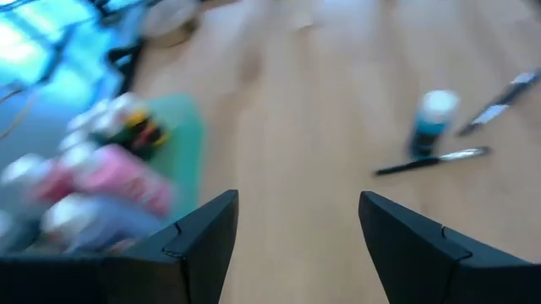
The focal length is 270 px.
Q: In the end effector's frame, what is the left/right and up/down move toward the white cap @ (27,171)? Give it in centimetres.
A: left by 27.2; down by 6.0
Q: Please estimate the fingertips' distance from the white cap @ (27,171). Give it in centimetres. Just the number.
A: 32.5
